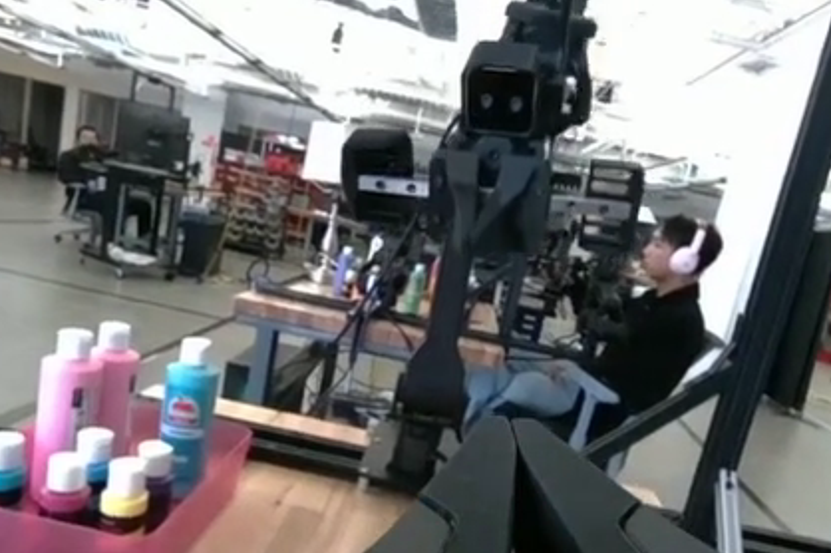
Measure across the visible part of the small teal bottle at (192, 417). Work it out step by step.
Physical span ≈ 4.9 cm
Endpoints: (161, 413), (212, 420)
Apparent span = √((212 - 161)² + (420 - 413)²) = 51 px
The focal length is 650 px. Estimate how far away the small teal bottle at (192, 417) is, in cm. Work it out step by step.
Distance from the camera = focal length × physical span / apparent span = 650 × 4.9 / 51 = 62.5 cm
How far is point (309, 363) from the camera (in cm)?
253.5
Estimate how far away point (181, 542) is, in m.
0.546
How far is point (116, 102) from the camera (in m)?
4.895
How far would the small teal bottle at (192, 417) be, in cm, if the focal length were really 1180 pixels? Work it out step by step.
Distance from the camera = focal length × physical span / apparent span = 1180 × 4.9 / 51 = 113.4 cm
